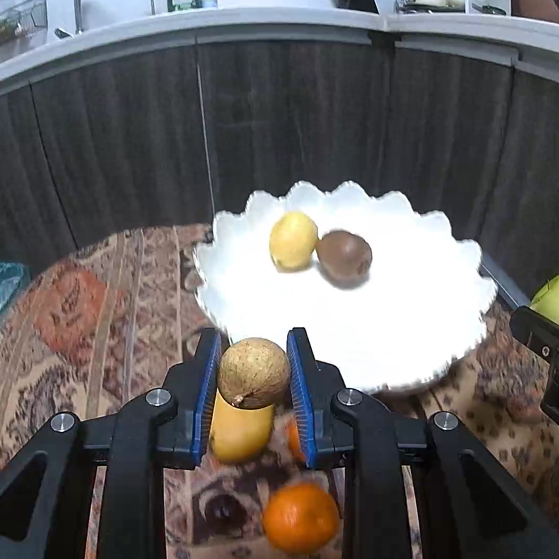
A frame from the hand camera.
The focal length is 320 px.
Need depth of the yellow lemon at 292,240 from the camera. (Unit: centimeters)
Around 33.4cm
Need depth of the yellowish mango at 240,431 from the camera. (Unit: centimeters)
Around 19.0cm
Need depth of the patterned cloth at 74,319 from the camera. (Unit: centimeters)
Around 31.0cm
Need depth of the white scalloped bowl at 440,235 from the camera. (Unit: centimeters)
Around 31.7cm
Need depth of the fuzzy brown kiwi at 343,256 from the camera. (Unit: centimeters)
Around 31.0cm
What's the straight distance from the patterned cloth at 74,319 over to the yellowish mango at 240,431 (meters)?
Around 0.228m
